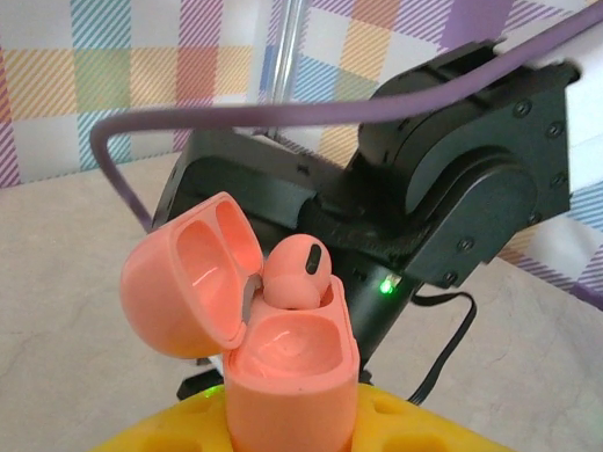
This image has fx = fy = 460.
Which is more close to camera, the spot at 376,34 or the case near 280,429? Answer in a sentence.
Looking at the spot at 376,34 and the case near 280,429, the camera sits closer to the case near 280,429.

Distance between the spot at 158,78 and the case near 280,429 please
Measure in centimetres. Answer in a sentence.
The segment joining the spot at 158,78 and the case near 280,429 has a length of 74.6 centimetres.

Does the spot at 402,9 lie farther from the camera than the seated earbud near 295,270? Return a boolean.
true

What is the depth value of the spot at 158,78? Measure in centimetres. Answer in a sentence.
The camera sees the spot at 158,78 at a depth of 72.4 centimetres.

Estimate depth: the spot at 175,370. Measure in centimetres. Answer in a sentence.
The range from the camera to the spot at 175,370 is 39.4 centimetres.

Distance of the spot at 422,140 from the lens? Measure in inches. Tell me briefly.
The spot at 422,140 is at a depth of 6.5 inches.

